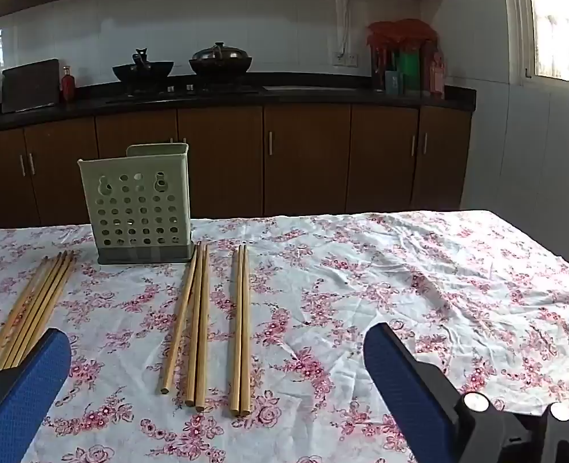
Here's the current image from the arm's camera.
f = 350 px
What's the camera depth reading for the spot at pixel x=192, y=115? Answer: 1.45 m.
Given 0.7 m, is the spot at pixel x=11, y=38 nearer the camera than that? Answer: No.
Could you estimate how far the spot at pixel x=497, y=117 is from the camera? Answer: 1.53 m.
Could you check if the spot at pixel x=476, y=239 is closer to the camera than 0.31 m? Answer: No.
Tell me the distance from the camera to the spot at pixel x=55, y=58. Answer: 1.64 m.
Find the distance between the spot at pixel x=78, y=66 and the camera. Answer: 1.70 m.
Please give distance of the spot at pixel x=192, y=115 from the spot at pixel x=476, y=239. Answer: 1.27 m.
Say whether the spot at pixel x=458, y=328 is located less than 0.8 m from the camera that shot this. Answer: Yes.
